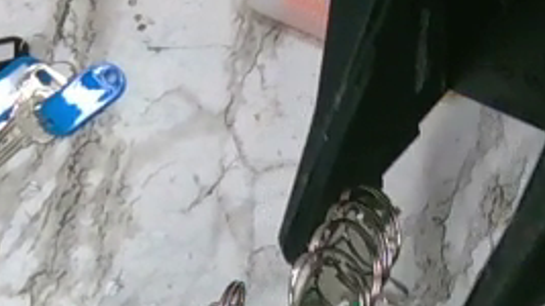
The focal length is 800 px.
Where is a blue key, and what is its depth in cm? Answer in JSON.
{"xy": [68, 111], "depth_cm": 39.9}
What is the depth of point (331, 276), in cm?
19.7
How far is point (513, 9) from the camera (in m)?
0.208
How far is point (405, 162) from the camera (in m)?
0.377
